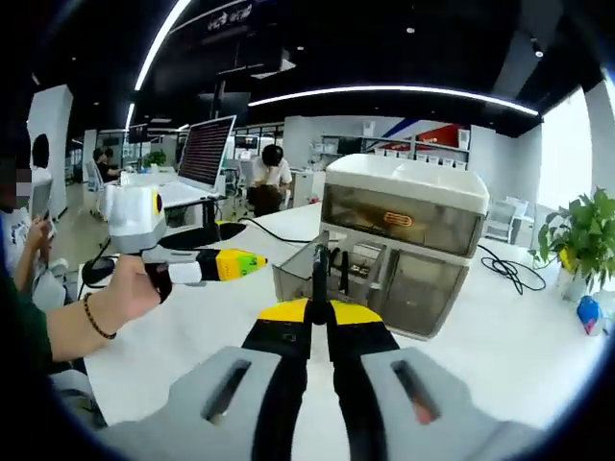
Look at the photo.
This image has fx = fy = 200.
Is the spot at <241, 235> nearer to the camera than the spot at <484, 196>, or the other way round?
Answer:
I'd say the spot at <484, 196>.
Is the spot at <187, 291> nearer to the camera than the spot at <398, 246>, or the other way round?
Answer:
I'd say the spot at <398, 246>.
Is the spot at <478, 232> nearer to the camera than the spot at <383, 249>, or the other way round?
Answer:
I'd say the spot at <478, 232>.
